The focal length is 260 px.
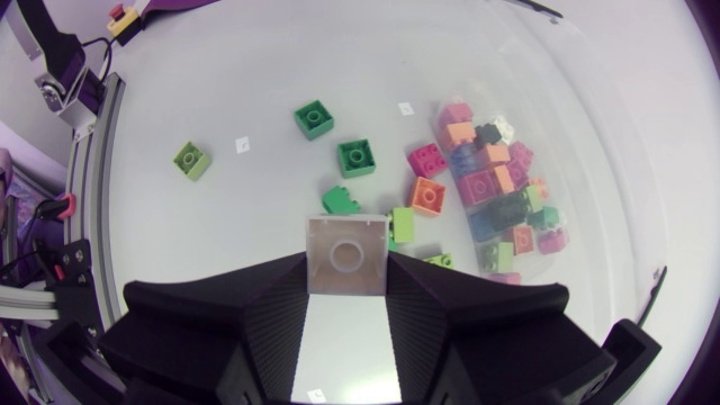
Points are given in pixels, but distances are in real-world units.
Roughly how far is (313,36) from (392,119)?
183 mm

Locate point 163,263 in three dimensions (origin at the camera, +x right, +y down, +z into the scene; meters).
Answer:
(-0.205, 0.082, 0.219)

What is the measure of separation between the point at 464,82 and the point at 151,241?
0.463 meters

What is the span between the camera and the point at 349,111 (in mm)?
291

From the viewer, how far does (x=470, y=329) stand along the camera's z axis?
1.39 inches

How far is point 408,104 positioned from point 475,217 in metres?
0.160

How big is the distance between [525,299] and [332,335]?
0.222 metres

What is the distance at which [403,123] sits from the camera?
0.962ft

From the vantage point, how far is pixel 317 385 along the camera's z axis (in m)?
0.199

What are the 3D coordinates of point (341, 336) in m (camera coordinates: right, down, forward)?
(-0.008, 0.142, 0.217)

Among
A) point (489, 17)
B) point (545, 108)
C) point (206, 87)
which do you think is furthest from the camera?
point (489, 17)

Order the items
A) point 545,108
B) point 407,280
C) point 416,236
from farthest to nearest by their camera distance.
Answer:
point 545,108
point 416,236
point 407,280

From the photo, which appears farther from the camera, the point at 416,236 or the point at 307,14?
the point at 307,14

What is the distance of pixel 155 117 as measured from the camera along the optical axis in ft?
0.889

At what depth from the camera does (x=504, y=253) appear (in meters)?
0.199

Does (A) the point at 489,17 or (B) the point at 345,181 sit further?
(A) the point at 489,17

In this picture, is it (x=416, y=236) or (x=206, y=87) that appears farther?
(x=206, y=87)

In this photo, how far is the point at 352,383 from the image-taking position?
0.203 m

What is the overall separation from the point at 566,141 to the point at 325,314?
46.1cm

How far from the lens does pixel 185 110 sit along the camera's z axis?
0.907ft

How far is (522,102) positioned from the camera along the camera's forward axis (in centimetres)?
33.3

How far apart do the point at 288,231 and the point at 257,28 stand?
323 mm

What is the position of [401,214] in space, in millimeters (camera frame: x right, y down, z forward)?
(46, 22, 227)
